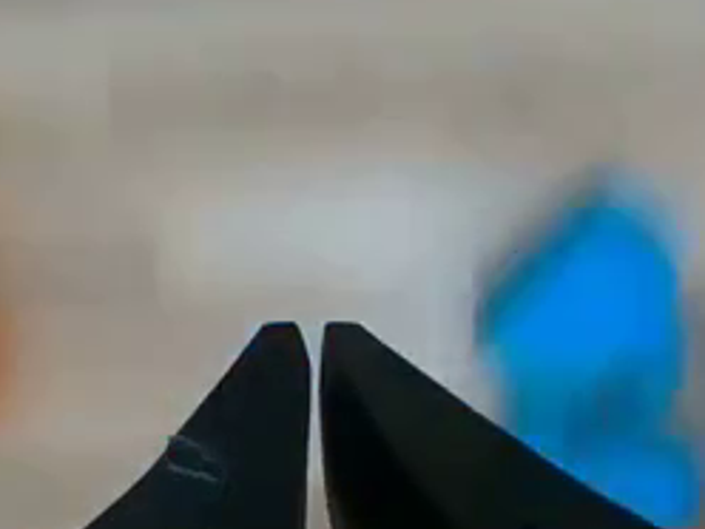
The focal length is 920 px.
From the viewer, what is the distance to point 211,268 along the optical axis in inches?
13.79

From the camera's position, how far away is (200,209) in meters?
0.345

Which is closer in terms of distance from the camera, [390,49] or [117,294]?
[390,49]

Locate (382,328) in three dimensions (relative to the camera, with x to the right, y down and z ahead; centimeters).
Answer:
(1.0, 2.3, 35.0)

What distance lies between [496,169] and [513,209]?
0.015 m

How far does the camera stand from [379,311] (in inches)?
13.71

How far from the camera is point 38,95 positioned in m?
0.340

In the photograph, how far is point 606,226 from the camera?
12.01 inches

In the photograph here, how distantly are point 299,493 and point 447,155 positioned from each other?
27.2 centimetres

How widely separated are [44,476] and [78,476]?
15mm

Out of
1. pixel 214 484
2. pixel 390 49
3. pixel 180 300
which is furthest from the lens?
pixel 180 300

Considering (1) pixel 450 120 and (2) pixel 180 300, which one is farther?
(2) pixel 180 300

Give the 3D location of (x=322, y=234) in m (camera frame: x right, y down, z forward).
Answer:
(-0.012, -0.011, 0.343)

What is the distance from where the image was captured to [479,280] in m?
0.341

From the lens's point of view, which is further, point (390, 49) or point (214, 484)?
point (390, 49)

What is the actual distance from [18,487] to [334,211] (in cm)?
18.1

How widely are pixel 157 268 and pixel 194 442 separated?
285 mm

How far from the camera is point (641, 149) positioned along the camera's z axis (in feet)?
1.067

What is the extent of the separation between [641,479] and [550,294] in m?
0.068

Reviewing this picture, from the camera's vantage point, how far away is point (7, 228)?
1.163ft

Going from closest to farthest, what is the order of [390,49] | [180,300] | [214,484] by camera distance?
[214,484], [390,49], [180,300]

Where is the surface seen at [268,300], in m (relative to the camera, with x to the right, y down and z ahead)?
(-0.033, 0.013, 0.351)

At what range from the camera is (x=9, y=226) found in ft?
1.162
